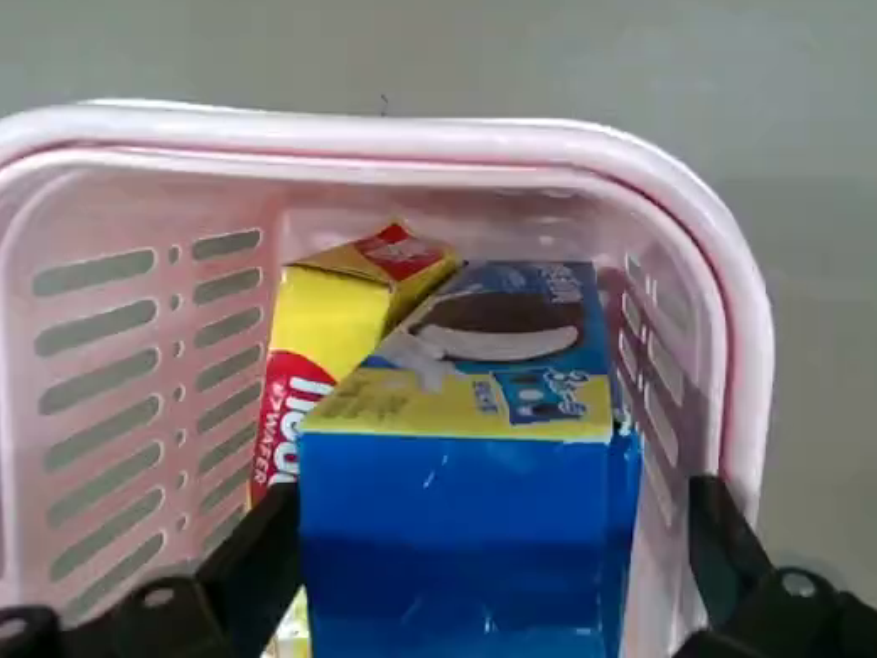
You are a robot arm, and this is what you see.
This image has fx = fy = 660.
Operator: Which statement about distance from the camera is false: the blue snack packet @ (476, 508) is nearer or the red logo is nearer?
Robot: the red logo is nearer
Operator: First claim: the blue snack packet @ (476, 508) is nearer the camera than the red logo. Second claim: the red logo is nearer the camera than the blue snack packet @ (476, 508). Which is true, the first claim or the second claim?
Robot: the first claim
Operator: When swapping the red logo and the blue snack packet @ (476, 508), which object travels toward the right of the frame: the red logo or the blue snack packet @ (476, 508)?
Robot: the red logo
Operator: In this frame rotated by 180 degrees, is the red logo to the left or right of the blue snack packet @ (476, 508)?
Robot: right
